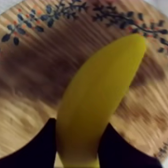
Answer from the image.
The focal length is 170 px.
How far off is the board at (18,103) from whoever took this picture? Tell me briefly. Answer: The board at (18,103) appears at a camera distance of 16.8 centimeters.
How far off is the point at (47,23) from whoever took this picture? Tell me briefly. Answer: The point at (47,23) appears at a camera distance of 13.5 centimeters.
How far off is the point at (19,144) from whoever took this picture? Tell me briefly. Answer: The point at (19,144) appears at a camera distance of 19.3 centimeters.
